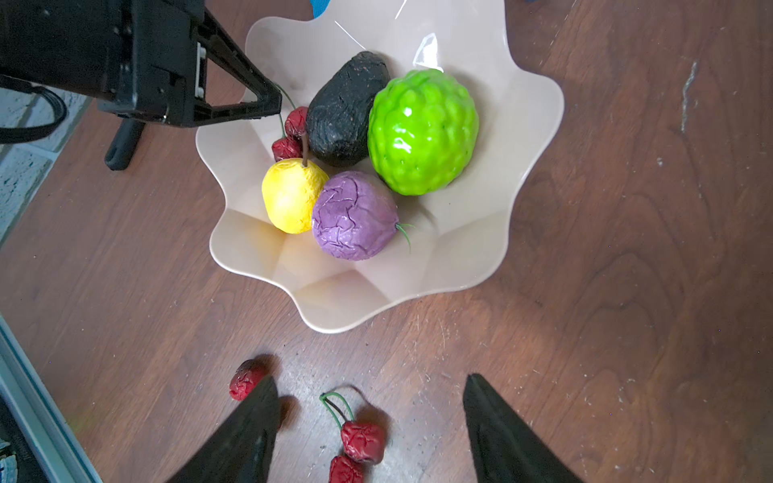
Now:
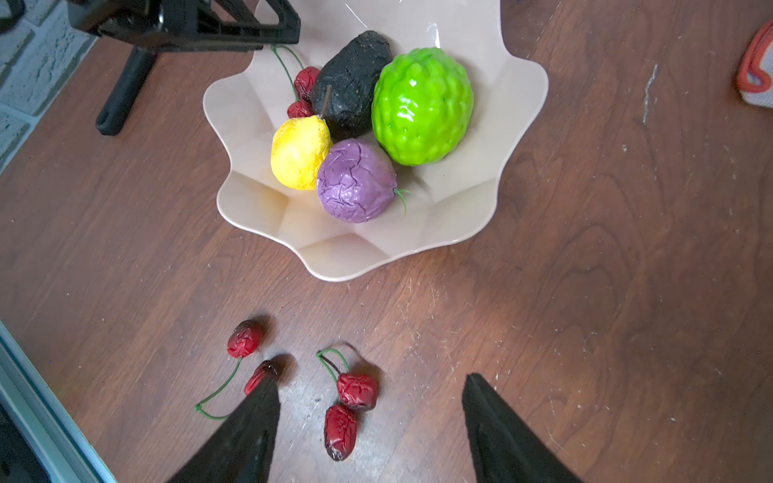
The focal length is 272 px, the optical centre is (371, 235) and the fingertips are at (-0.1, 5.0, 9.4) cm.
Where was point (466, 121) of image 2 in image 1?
[470, 145]
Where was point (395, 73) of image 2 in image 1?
[389, 101]
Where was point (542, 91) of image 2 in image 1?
[556, 108]
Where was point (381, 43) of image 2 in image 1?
[376, 65]
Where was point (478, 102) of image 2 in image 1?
[485, 122]
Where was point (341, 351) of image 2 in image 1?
[345, 395]
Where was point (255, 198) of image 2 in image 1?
[250, 238]
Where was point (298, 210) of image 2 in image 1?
[295, 249]
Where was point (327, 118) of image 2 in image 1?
[322, 149]
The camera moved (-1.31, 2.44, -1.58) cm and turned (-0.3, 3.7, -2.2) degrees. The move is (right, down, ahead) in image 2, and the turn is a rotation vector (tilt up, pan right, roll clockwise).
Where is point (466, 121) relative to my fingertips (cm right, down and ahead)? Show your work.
Match in image 1: (470, 145)
Lens distortion: small
With the camera's turn undone = (470, 145) rotated by (0.3, -3.7, 2.2) degrees = (454, 149)
Shift in y = 149 - 121 = 28 px
Pixels from centre = 149 - 235 = -86 px
Depth = (focal length × move down - pixels from centre × move ahead) / shift = (272 × 2.44 - (-86) × (-1.58)) / 28 = (663.68 - 135.88) / 28 = 527.8 / 28 = 18.8 cm
Right of the camera ≈ 6.6 cm
Down from the camera ≈ -7.5 cm
From the fingertips = (right, down, depth) - fingertips = (6.6, -7.5, 18.8) - (-0.1, 5.0, 9.4) = (6.7, -12.5, 9.4) cm
Is that point where the fingertips would close? no
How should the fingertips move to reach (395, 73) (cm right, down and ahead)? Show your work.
Match in image 1: (389, 101)
Lens distortion: small, but non-square pixels can throw off triangulation
Depth by eye ≈ 18.0 cm
Right of the camera ≈ 1.6 cm
Down from the camera ≈ -10.0 cm
From the fingertips = (right, down, depth) - fingertips = (1.6, -10.0, 18.0) - (-0.1, 5.0, 9.4) = (1.7, -15.0, 8.6) cm
Is that point where the fingertips would close? no
